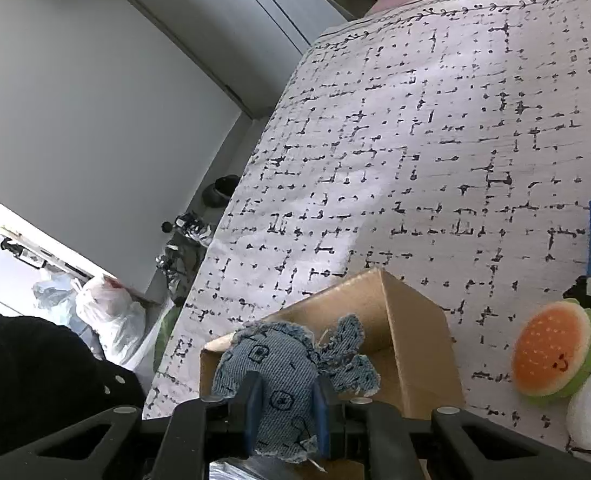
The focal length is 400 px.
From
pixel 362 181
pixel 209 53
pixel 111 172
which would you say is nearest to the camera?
pixel 362 181

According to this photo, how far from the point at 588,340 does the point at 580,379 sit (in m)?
0.021

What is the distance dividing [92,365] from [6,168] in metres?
0.675

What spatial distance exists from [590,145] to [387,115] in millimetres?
237

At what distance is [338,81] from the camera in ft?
1.745

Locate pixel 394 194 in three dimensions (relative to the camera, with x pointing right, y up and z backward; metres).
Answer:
(0.093, 0.044, -0.370)

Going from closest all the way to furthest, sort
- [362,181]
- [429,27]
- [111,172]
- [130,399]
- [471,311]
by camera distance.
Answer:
[471,311]
[362,181]
[429,27]
[130,399]
[111,172]

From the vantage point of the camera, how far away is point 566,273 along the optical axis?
0.736ft

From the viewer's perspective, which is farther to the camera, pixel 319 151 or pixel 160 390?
pixel 319 151

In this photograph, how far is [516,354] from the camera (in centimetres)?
20.1

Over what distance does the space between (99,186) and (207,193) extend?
40.9cm

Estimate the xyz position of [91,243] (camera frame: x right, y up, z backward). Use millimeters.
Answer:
(-688, 2, -1246)

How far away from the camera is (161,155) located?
145.5 cm

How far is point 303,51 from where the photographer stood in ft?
4.399

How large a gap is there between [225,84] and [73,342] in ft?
3.984

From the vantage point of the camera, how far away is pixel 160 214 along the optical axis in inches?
57.15

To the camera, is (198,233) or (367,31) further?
(198,233)

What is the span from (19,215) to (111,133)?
43.6cm

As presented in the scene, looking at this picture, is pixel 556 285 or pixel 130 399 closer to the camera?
pixel 556 285

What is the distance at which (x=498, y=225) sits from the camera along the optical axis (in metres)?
0.279

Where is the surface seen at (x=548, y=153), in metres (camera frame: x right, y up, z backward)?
(0.205, 0.076, -0.278)

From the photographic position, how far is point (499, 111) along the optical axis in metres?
0.340

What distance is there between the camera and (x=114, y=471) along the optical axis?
60 millimetres
